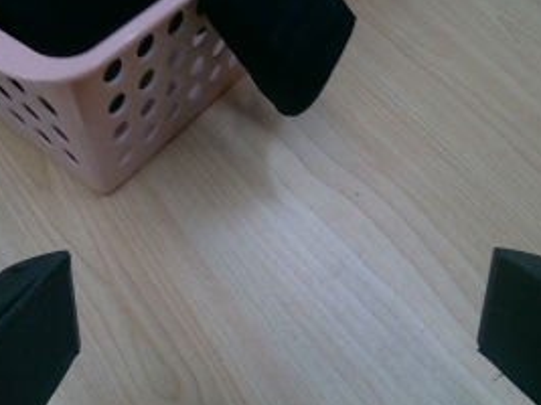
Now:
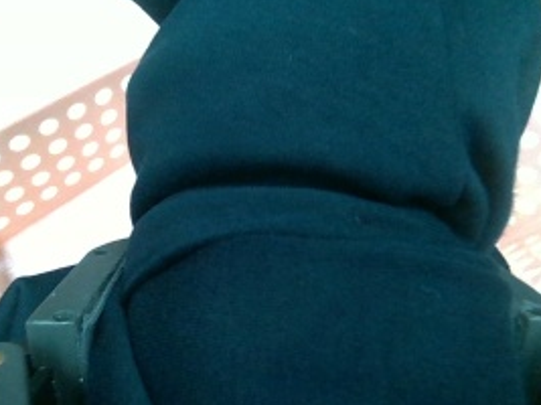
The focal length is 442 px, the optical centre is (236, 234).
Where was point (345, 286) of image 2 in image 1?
out of view
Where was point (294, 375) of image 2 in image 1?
out of view
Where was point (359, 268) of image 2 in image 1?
out of view
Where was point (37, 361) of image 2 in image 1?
on the gripper
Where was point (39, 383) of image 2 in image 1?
on the gripper
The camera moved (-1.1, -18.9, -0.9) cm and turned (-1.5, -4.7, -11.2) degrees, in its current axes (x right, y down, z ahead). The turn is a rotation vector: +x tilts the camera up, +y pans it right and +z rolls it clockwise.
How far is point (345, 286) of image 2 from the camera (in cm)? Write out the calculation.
Match in image 1: out of view, so can't triangulate
Estimated depth ~ 5.8 cm
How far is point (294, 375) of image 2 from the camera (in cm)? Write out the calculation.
Match in image 1: out of view, so can't triangulate
Estimated depth ~ 5.5 cm
